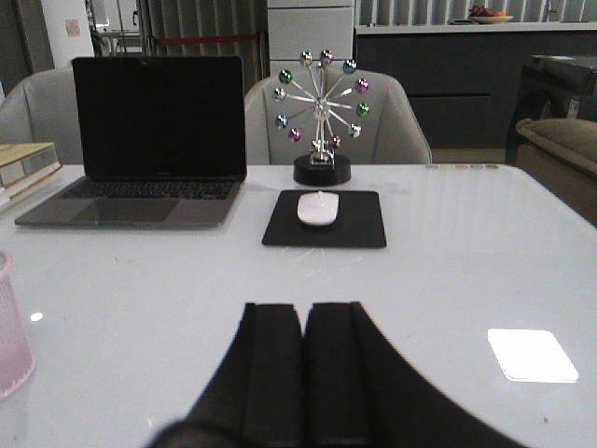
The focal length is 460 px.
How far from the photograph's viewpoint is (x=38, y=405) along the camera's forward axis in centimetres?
35.9

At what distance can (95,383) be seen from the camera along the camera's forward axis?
0.38 meters

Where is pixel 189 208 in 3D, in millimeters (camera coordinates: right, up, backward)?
(-159, 7, -693)

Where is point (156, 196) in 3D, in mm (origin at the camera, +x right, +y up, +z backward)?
(-224, 27, -739)

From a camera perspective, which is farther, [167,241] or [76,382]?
[167,241]

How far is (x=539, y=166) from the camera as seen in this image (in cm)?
145.1

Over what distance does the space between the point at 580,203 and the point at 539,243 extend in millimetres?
801

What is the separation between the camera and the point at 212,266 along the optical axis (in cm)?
55.1

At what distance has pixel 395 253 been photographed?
1.869 feet

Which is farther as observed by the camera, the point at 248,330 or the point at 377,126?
the point at 377,126

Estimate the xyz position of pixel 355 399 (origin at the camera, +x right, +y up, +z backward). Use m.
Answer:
(0.011, -0.035, -0.087)

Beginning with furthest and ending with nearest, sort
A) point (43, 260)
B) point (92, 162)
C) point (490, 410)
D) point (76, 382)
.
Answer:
point (92, 162) → point (43, 260) → point (76, 382) → point (490, 410)

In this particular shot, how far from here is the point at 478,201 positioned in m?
0.72

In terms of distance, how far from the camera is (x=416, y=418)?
75 mm

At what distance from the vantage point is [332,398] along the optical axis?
0.09 meters

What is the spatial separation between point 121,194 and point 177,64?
0.24 meters

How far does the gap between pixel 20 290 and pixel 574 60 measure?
1.99 meters

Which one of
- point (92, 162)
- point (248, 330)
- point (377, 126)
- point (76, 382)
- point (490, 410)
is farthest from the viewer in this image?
point (377, 126)

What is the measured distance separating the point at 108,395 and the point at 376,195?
1.640 ft

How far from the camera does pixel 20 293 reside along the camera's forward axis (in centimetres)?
50.6

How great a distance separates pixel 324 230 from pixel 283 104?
1.653 ft

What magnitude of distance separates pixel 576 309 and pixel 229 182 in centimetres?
53.7
